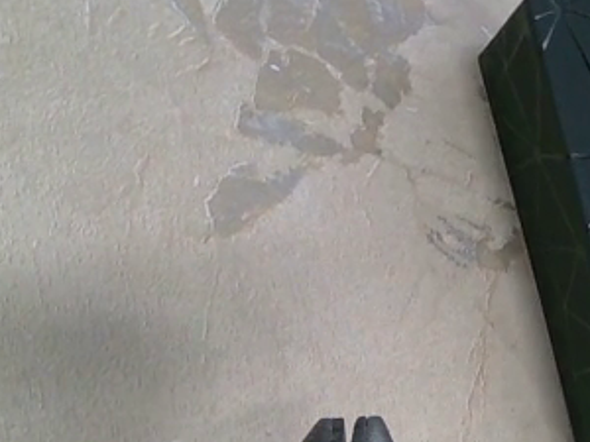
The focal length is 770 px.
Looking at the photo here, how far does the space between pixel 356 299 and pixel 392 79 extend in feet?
0.241

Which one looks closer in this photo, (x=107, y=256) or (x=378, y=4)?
(x=107, y=256)

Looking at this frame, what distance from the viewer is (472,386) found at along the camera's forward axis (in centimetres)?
23.1

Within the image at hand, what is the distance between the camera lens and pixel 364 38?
241 millimetres

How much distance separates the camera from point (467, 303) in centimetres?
23.8

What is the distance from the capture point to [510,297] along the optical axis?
251 millimetres

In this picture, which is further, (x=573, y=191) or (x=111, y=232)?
(x=573, y=191)

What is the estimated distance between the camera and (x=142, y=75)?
0.194 metres

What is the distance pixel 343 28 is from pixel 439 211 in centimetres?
6.3

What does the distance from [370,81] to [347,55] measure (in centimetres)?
1.1

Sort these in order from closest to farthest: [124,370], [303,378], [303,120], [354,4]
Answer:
1. [124,370]
2. [303,378]
3. [303,120]
4. [354,4]

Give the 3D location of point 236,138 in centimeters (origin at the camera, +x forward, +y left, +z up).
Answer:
(20.5, 1.4, 2.1)

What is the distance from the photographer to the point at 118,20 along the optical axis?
7.67 inches

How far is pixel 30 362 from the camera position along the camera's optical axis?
16.2 centimetres

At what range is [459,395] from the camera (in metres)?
0.227

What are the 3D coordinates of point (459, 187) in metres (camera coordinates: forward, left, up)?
(0.249, -0.054, 0.011)

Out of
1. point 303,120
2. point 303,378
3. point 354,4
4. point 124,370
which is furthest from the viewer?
point 354,4

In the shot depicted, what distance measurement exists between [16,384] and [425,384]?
0.113 meters

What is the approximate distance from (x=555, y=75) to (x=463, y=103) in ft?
0.133

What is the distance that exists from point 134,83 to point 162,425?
81 mm

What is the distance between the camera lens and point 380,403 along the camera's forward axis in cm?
21.0

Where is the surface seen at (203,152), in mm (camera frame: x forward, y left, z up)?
(198, 22, 17)

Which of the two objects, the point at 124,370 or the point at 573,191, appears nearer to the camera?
the point at 124,370
